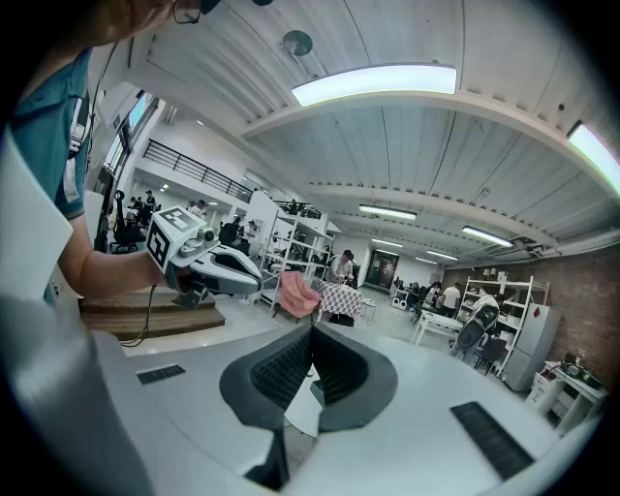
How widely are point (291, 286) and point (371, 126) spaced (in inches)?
179.17

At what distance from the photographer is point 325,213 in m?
7.894

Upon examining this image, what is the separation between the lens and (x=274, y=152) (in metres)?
4.074

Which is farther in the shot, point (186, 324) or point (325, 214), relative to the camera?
point (325, 214)

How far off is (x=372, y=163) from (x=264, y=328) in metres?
5.167

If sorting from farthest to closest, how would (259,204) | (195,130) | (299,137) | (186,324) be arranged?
(259,204) > (195,130) > (299,137) > (186,324)

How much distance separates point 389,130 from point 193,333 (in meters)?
5.650

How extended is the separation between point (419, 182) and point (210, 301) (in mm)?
6459

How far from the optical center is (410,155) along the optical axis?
8.479ft

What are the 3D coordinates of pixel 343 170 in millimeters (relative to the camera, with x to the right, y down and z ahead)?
(1030, -2408, 4136)

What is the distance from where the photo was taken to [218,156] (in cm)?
911.2

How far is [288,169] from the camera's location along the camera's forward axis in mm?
4953

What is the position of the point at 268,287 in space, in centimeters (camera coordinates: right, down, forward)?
(-163.5, 156.0, 558.9)

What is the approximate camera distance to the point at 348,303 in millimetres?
4608

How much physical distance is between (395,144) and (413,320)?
28.284ft

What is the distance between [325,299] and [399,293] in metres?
8.602

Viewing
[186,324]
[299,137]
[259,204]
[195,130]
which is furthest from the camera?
[259,204]

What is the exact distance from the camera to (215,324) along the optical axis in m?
2.764

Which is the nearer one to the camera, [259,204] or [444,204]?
[444,204]

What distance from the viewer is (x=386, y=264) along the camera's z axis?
34.336 ft

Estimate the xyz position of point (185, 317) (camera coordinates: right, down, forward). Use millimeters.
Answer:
(-2700, 1504, 2425)

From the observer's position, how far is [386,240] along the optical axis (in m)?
9.246

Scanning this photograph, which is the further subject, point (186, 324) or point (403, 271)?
point (403, 271)
